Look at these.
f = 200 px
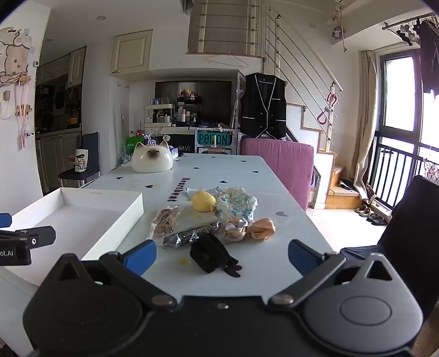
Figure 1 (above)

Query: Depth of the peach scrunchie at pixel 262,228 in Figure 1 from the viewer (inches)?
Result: 14.6
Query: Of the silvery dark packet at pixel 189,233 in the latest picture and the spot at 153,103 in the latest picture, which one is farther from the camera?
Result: spot at 153,103 in the latest picture
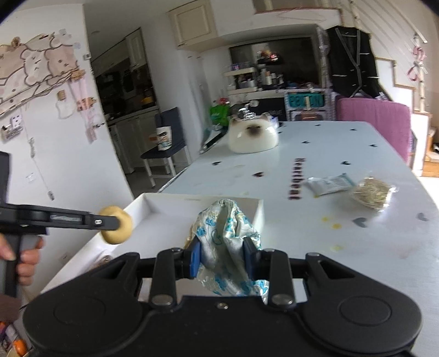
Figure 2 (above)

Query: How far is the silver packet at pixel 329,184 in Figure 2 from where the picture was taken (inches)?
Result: 16.2
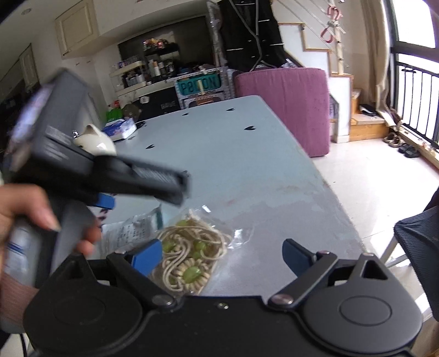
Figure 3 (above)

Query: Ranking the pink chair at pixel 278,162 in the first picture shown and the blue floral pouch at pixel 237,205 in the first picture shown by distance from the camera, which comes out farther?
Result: pink chair
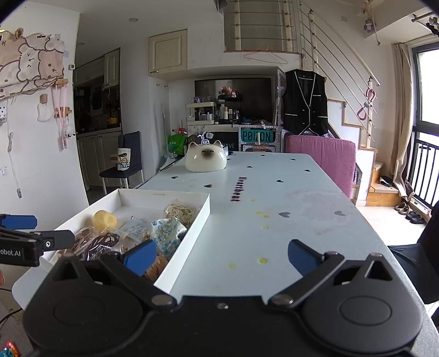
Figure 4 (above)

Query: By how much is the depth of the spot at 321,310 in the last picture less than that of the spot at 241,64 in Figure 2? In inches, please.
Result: 69.7
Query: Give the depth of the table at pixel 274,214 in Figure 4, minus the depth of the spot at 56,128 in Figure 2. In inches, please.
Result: -15.2
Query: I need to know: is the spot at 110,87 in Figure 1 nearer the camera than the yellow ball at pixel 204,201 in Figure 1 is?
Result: No.
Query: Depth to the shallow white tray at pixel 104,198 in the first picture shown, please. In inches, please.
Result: 17.3
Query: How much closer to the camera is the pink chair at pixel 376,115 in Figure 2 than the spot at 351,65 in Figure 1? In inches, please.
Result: 31.7
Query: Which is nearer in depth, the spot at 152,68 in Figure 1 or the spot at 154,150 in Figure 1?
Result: spot at 154,150 in Figure 1
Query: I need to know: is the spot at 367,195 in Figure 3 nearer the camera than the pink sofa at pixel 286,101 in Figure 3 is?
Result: Yes.
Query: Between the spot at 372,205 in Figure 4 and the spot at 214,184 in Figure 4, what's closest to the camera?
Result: spot at 214,184 in Figure 4
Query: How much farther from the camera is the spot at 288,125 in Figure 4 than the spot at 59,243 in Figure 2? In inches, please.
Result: 38.6
